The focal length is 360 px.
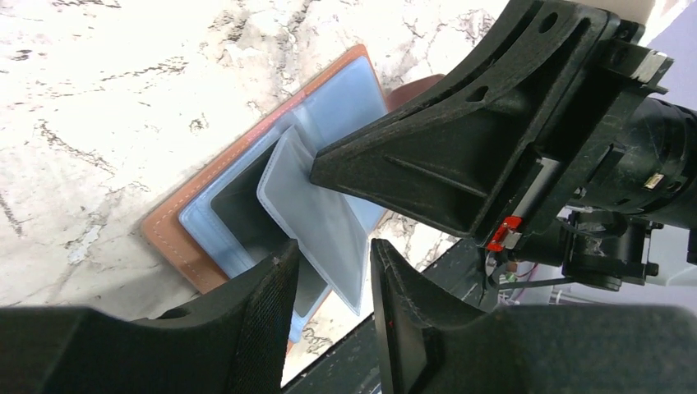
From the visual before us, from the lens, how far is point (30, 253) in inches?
4.38

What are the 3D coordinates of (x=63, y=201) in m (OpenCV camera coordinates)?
(-0.095, 0.000, 0.116)

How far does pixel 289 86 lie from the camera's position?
18.0cm

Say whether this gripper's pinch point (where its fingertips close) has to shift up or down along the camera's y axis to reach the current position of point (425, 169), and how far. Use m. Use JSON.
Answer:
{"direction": "up", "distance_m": 0.033}

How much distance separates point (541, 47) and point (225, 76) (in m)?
0.12

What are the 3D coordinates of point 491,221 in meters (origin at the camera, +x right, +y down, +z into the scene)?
(0.062, 0.009, 0.157)

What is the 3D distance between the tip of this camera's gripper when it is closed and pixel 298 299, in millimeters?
54

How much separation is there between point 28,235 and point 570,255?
455 mm

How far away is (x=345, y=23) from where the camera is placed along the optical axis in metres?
0.21

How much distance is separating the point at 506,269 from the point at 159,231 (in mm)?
424

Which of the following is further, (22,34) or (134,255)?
(134,255)

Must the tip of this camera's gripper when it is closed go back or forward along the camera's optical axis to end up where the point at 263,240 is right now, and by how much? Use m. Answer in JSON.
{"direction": "forward", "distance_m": 0.023}

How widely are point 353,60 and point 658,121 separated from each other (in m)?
0.15

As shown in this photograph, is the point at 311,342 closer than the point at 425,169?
No

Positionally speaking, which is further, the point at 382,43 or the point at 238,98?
the point at 382,43

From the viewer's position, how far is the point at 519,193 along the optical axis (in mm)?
146

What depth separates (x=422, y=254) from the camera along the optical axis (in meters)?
0.30

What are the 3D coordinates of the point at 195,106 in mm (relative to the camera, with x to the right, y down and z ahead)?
(-64, -39, 145)

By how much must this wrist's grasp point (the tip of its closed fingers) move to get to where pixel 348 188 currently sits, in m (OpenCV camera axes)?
(0.006, -0.025, 0.016)

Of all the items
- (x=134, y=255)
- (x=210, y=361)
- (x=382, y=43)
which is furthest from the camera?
(x=382, y=43)

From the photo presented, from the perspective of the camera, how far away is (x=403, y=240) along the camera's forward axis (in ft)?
0.92

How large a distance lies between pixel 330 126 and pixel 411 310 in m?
0.14

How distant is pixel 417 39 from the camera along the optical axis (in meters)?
0.26

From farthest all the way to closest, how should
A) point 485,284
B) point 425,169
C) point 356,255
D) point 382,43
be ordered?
point 485,284 → point 382,43 → point 356,255 → point 425,169

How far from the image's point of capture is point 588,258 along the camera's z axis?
1.227 ft

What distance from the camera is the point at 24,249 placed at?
4.33 inches

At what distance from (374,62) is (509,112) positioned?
0.381 ft
